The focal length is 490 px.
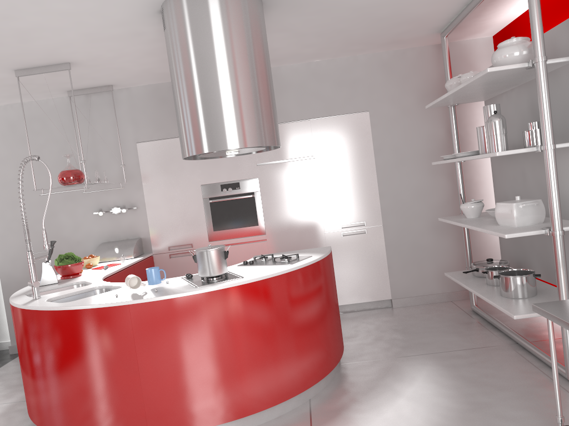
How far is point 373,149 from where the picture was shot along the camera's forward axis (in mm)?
5000

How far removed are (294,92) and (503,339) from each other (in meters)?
2.96

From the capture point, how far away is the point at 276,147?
3328 mm

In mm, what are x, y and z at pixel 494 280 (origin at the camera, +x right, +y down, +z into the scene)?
(1628, 527, 3814)

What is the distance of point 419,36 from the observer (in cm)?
454

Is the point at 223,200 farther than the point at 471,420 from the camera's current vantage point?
Yes

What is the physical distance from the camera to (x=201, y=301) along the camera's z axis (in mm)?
2769

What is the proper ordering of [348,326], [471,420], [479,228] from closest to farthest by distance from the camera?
1. [471,420]
2. [479,228]
3. [348,326]

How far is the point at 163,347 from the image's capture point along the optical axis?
2.74 m

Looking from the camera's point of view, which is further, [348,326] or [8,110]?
[8,110]

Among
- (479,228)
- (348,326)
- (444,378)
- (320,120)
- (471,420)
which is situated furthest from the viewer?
(320,120)

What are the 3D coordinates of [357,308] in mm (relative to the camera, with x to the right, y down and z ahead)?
(759, 997, 5155)

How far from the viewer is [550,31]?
329 cm

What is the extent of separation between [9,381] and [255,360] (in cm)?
275

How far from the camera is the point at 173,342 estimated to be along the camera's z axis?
2.74 meters

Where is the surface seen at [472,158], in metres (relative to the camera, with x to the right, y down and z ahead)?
(1.30, -0.38, 3.42)

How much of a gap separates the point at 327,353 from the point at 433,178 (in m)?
2.44

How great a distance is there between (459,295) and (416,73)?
230 cm

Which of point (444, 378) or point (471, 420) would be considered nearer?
point (471, 420)

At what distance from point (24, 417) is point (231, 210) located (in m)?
2.53

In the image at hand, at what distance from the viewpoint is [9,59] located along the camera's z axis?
12.0 feet

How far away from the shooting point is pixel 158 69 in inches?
177

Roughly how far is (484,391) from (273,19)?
2860 mm
